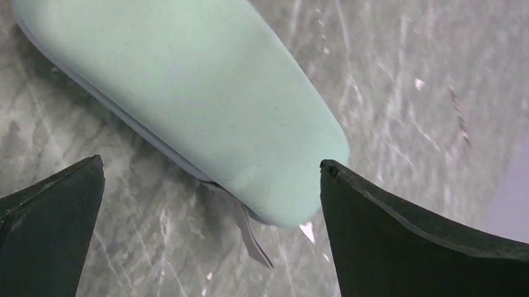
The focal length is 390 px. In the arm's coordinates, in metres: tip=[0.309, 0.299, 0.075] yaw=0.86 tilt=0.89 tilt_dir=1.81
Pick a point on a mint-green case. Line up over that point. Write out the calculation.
Mint-green case: at (138, 17)
Where the gripper would land: (164, 150)
Error right in the picture ≈ -0.019 m
Error up in the picture ≈ 0.057 m
Picture right, in the arm's axes = (cos(yaw), sin(yaw)) = (cos(0.86), sin(0.86)) = (0.652, 0.758)
Picture up, in the arm's axes = (-sin(yaw), cos(yaw)) = (-0.758, 0.652)
Move = error right · picture right + error up · picture up = -0.019 · (0.652, 0.758) + 0.057 · (-0.758, 0.652) = (-0.056, 0.023) m
Goal = tip + move = (0.309, 0.299) + (-0.056, 0.023) = (0.253, 0.322) m
Distance to move = √((-0.056)² + 0.023²) = 0.061 m
Lined up before moving (within 0.02 m)? 0.061 ≥ 0.02, so no
